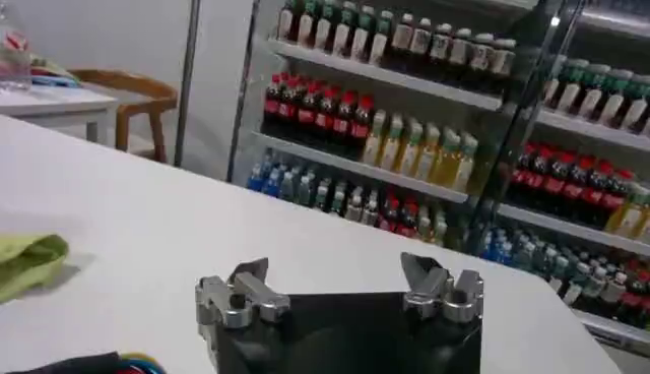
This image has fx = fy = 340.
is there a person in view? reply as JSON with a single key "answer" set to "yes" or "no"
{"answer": "no"}

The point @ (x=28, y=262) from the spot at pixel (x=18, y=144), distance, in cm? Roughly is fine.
38cm.

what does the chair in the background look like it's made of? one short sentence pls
It looks like it's made of wood.

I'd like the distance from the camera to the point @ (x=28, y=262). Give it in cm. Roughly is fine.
33cm.

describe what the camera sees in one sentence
A gripper is over a white table with a green cloth and some cables at the left, and shelves full of bottled drinks stand in the background.

